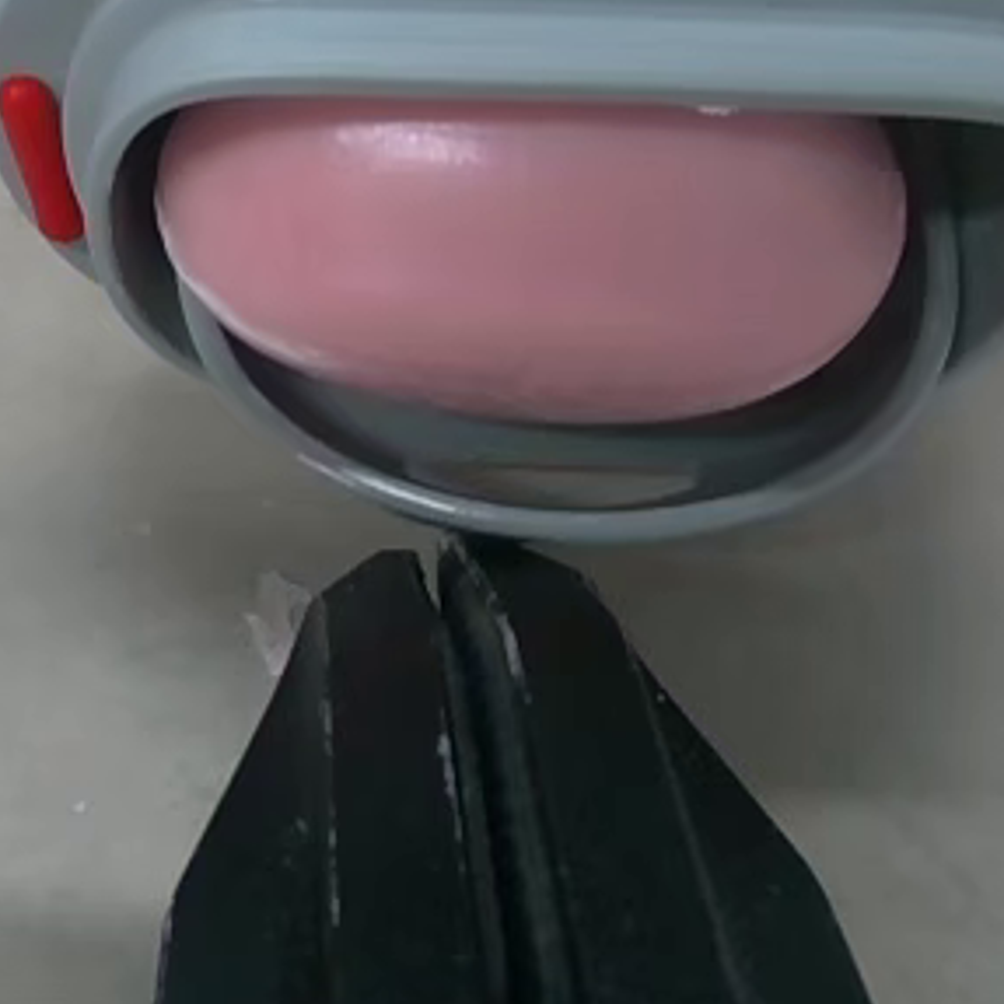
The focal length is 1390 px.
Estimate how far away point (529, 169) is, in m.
0.076
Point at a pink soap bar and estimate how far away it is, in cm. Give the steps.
Pixel: (522, 260)
Edges: (171, 253), (895, 271)
Size in the image = sqrt((895 - 171)^2 + (271 - 253)^2) = 724 px
Actual size ≈ 4.2 cm
Distance from the camera = focal length * actual size / size in the image = 1390 * 4.2 / 724 = 8.1 cm
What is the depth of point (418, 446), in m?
0.089
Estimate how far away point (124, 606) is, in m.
0.106
